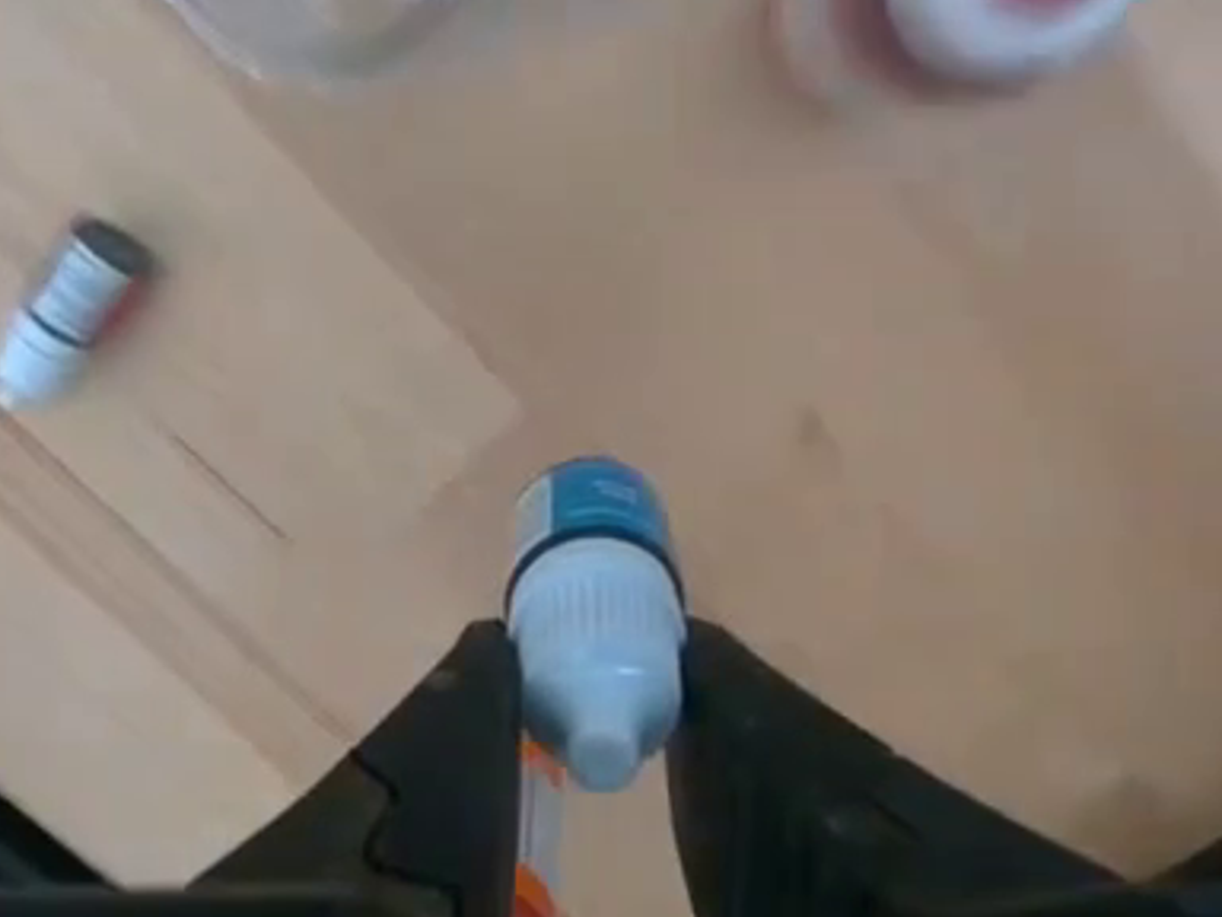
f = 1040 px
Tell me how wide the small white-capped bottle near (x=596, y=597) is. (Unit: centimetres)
1.7
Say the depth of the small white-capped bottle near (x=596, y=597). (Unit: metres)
0.096
